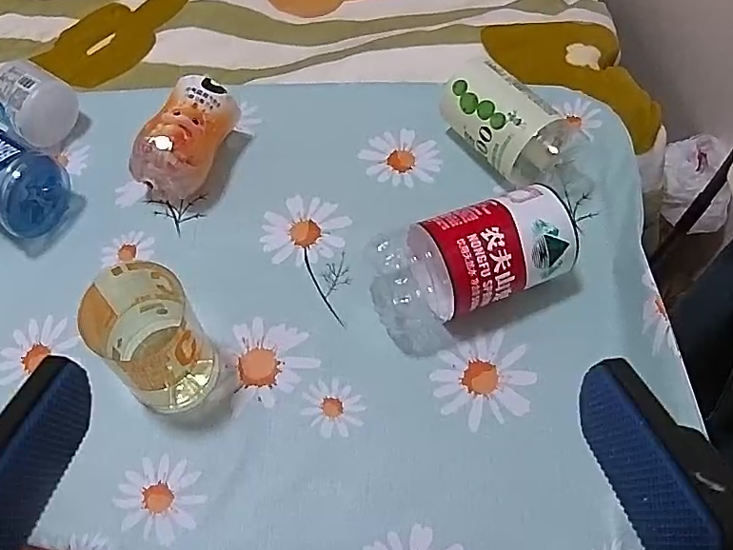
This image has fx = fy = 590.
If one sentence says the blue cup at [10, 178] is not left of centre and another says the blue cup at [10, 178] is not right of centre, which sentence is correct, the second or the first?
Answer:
the second
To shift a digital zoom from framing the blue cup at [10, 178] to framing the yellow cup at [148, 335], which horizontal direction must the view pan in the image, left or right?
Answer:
right
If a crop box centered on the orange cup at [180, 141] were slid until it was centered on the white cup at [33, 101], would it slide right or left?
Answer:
left
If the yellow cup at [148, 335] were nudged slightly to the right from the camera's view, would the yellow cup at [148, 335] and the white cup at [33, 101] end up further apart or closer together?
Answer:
further apart
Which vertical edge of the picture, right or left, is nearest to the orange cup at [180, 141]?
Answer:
left
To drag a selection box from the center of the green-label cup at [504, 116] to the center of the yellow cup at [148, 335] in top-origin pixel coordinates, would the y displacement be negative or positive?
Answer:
positive
